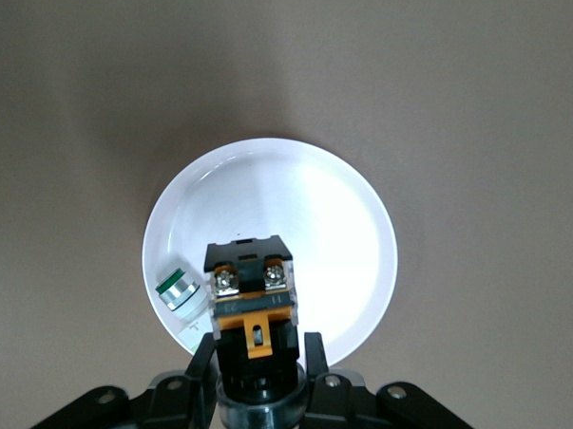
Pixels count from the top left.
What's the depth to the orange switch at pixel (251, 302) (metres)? 0.118 m
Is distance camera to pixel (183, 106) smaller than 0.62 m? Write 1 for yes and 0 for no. 1
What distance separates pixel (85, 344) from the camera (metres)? 0.297 m
